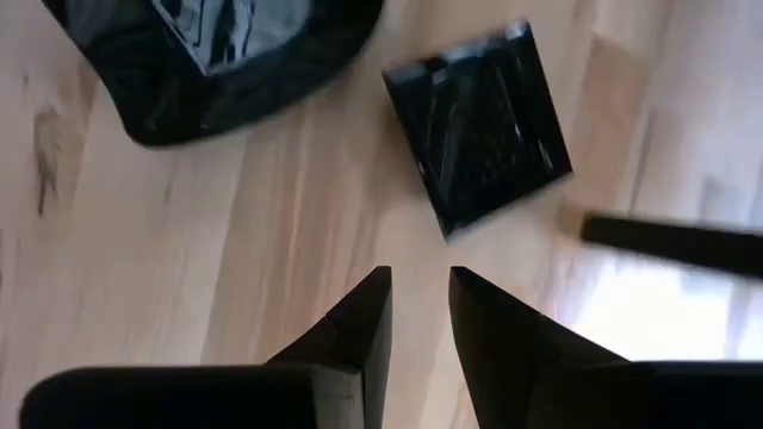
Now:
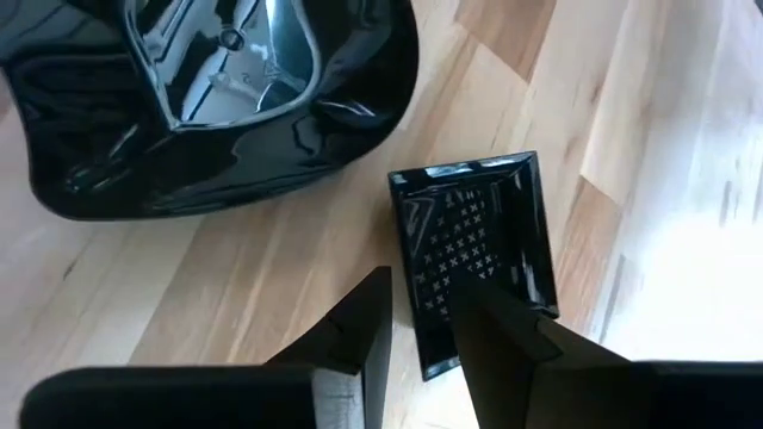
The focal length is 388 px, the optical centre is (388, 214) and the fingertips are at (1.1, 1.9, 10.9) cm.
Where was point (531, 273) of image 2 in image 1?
[545, 151]
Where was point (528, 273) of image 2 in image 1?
[543, 151]
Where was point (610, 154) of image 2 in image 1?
[630, 3]
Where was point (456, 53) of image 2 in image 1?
out of view
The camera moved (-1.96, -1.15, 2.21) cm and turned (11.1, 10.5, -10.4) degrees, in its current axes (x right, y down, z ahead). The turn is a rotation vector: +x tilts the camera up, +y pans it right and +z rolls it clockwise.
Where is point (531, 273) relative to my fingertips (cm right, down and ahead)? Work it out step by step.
Match in image 1: (545, 151)
Lens distortion: small
Corrected for the turn = (545, 151) rotated by (-11.1, -10.5, 10.4) degrees = (468, 249)
Shift in x = 468 − 531 = -63 px
Pixels from centre = 468 − 388 = 80 px
Depth = (focal length × move right − pixels from centre × move ahead) / shift = (388 × (-1.96) − 80 × 2.21) / (-63) = (-760.48 − 176.8) / (-63) = -937.28 / (-63) = 14.9 cm
Right of the camera = (x − centre x) × depth / focal length = (531 − 388) × 14.9 / 388 = 5.5 cm
Down from the camera = (y − centre y) × depth / focal length = (273 − 214) × 14.9 / 388 = 2.3 cm
Offset = (right, down, depth) − fingertips = (5.5, 2.3, 14.9) − (1.1, 1.9, 10.9) = (4.4, 0.4, 4.0) cm
If I closed now, would that point be between the fingertips? no
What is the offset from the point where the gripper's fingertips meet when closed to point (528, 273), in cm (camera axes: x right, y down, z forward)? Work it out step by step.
Match in image 1: (543, 151)
Lens distortion: small
Corrected for the turn = (543, 151) rotated by (-11.1, -10.5, 10.4) degrees = (466, 249)
Shift in x = 466 − 528 = -62 px
Pixels from centre = 466 − 388 = 78 px
Depth = (focal length × move right − pixels from centre × move ahead) / shift = (388 × (-1.96) − 78 × 2.21) / (-62) = (-760.48 − 172.38) / (-62) = -932.86 / (-62) = 15.0 cm
Right of the camera = (x − centre x) × depth / focal length = (528 − 388) × 15.0 / 388 = 5.4 cm
Down from the camera = (y − centre y) × depth / focal length = (273 − 214) × 15.0 / 388 = 2.3 cm
Offset = (right, down, depth) − fingertips = (5.4, 2.3, 15.0) − (1.1, 1.9, 10.9) = (4.3, 0.4, 4.1) cm
If I closed now, would that point be between the fingertips? no
